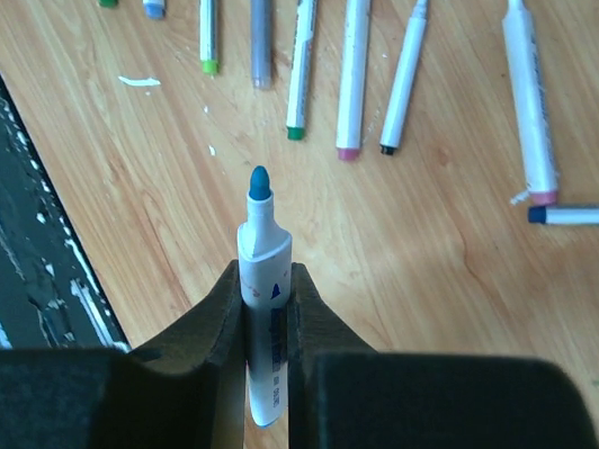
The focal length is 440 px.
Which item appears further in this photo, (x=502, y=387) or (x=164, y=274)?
(x=164, y=274)

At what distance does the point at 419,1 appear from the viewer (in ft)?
0.727

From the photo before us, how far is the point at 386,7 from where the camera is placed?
23.2 cm

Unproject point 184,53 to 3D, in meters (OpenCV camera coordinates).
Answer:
(-0.074, -0.109, 0.276)

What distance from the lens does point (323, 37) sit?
24.5 cm

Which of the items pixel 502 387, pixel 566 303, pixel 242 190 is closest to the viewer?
pixel 502 387

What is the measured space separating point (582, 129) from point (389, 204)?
10.1 cm

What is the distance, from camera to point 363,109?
0.805 feet

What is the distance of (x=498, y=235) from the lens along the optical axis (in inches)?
9.25

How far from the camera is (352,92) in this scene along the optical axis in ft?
0.778

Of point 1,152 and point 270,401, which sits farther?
point 1,152

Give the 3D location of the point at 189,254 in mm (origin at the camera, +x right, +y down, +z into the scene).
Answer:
(-76, 21, 301)

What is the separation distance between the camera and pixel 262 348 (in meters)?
0.122

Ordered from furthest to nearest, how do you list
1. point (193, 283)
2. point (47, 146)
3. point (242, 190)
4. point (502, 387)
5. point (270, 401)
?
1. point (47, 146)
2. point (193, 283)
3. point (242, 190)
4. point (270, 401)
5. point (502, 387)

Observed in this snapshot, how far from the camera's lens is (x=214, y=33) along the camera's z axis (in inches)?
10.23

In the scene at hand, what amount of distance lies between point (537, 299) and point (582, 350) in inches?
1.34

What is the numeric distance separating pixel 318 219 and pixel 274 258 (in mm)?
161

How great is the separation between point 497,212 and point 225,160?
0.533 feet

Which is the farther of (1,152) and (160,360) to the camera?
(1,152)

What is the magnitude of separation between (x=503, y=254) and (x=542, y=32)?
11.3 cm

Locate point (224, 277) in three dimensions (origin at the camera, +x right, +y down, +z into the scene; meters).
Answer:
(-0.022, 0.015, 0.128)

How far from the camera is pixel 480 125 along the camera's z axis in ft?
0.748

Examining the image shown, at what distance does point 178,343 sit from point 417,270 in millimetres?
194
